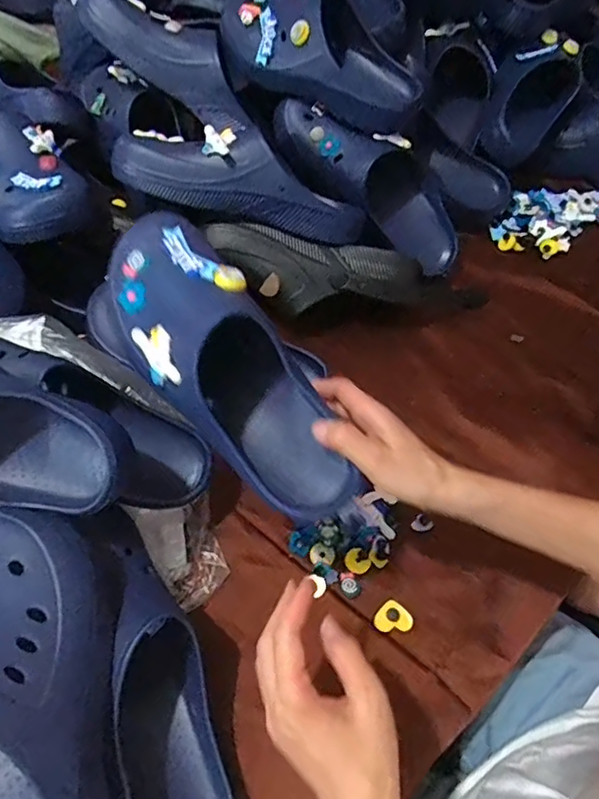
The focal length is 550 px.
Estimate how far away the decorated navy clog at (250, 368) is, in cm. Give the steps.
Edges: (116, 243), (361, 492)
True size: about 26.9 cm
Size in pixels = sqrt((361 - 116)^2 + (492 - 243)^2) = 349 px
Depth = focal length * true size / size in pixels = 550 * 26.9 / 349 = 42.4 cm
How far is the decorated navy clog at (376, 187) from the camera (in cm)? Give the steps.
Edges: (276, 107), (457, 246)
True size: about 29.1 cm
Size in pixels = sqrt((457 - 276)^2 + (246 - 107)^2) = 228 px
Depth = focal length * true size / size in pixels = 550 * 29.1 / 228 = 70.2 cm
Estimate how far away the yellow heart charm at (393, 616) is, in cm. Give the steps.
Edges: (372, 619), (413, 619)
True size: about 3.7 cm
Size in pixels = 413 - 372 = 41 px
Depth = focal length * true size / size in pixels = 550 * 3.7 / 41 = 49.6 cm
